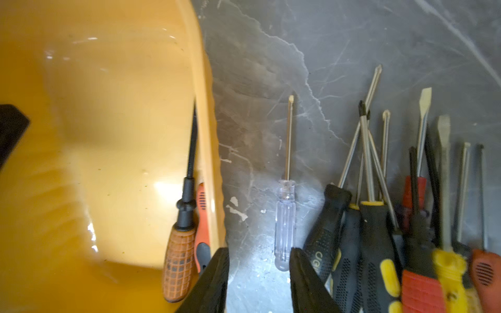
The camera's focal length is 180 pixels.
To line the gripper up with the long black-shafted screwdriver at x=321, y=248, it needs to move 2.0 inches right.
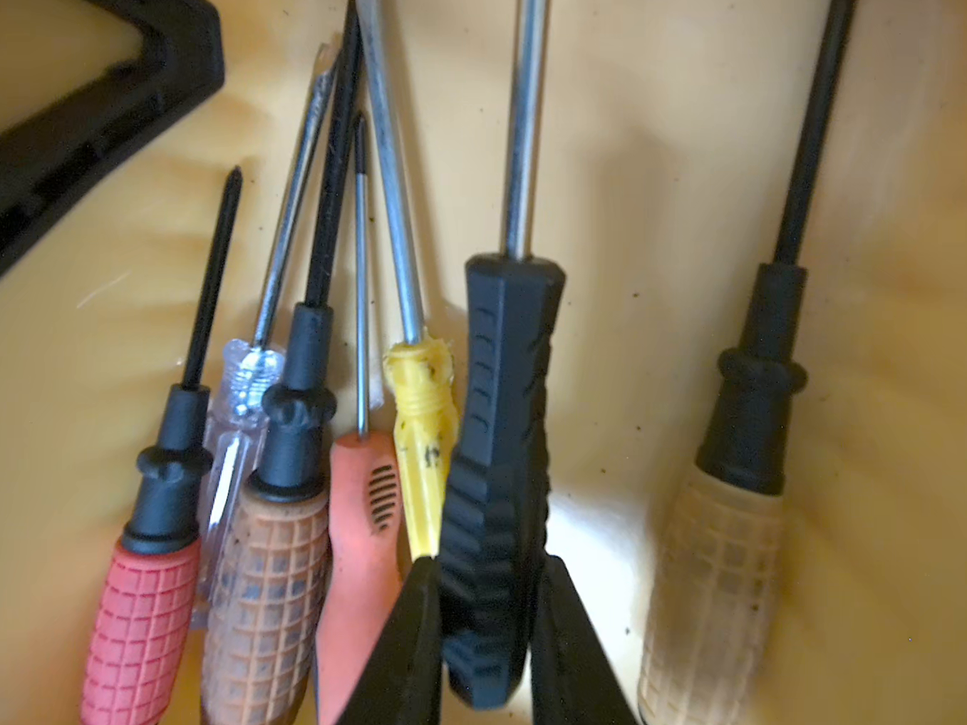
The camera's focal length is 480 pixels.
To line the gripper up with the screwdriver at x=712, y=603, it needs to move 1.9 inches right.
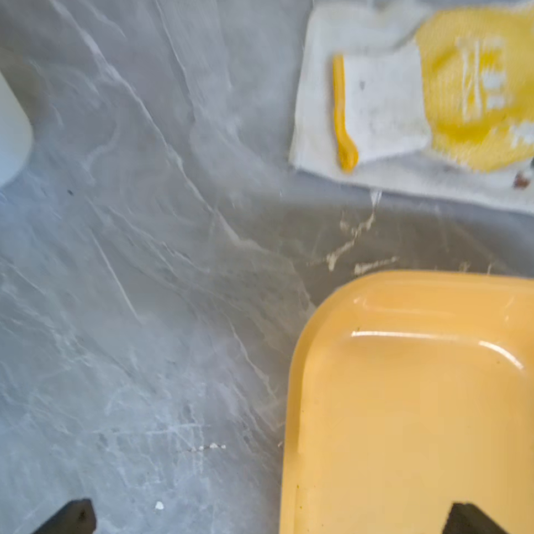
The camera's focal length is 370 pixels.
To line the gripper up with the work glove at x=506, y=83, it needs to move 6.0 inches right.
